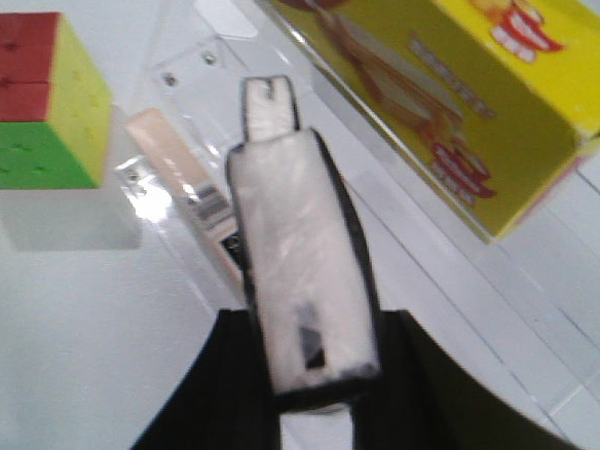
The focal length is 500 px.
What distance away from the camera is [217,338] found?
0.327 ft

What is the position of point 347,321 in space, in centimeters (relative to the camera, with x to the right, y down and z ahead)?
(0.8, 1.5, 8.2)

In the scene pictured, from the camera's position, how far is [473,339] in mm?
356

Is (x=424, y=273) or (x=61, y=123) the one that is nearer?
(x=61, y=123)

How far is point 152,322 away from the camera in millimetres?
358

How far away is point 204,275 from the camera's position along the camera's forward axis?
0.37 metres

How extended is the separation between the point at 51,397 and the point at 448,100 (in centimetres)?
30.9

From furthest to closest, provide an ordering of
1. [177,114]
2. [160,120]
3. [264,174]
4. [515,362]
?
[177,114] > [515,362] > [160,120] > [264,174]

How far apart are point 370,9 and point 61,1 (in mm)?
384

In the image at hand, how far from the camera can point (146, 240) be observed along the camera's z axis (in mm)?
381

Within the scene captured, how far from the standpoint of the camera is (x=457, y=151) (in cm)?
20.0

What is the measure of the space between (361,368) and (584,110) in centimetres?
11.5

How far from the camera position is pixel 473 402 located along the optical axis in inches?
3.12

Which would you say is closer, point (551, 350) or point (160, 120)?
point (160, 120)

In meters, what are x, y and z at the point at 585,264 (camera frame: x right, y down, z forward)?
(0.212, 0.029, 0.379)

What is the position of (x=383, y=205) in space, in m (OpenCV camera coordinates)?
(0.066, -0.015, 0.396)

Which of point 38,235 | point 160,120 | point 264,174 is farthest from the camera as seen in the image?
point 38,235

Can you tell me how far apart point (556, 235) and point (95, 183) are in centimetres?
35.4

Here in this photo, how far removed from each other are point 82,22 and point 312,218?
45.1 cm

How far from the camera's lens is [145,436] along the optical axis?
0.252 feet

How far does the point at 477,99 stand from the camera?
0.17m

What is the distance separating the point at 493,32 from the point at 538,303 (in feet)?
0.87

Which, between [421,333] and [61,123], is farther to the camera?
[61,123]
